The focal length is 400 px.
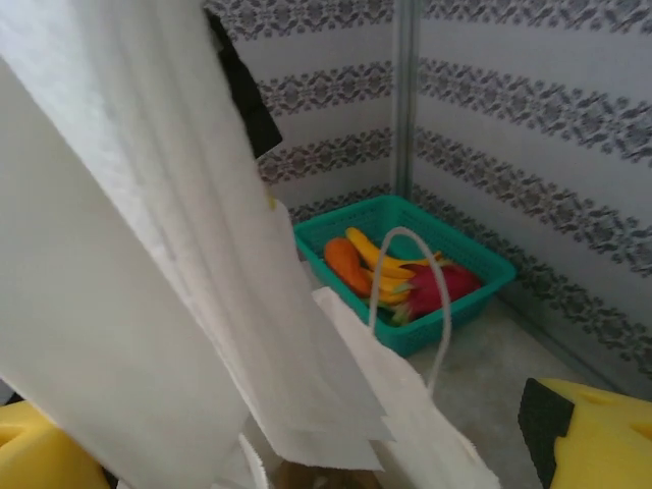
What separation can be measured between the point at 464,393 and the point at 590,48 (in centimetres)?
48.4

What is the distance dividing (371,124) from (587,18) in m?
0.43

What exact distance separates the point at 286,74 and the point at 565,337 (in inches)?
25.89

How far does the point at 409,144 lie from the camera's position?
2.900 feet

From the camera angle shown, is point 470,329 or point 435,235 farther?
point 435,235

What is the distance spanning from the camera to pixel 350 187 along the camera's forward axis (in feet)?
2.98

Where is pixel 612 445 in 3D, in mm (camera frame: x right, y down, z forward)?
(47, 32, 65)

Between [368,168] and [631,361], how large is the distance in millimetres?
588

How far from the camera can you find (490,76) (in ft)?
2.10

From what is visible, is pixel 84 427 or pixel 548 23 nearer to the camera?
pixel 84 427

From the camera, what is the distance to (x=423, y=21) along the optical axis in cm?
74.5

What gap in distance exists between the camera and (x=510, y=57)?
1.959 ft

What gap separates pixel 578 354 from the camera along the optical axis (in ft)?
2.06

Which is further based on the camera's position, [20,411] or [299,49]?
[299,49]

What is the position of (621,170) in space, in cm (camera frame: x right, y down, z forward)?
(36.9, -9.8, 49.5)

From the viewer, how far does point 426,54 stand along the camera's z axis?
30.06 inches

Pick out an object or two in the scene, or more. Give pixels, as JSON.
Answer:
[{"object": "sheet", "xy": [154, 256]}]

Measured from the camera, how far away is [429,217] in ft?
2.56
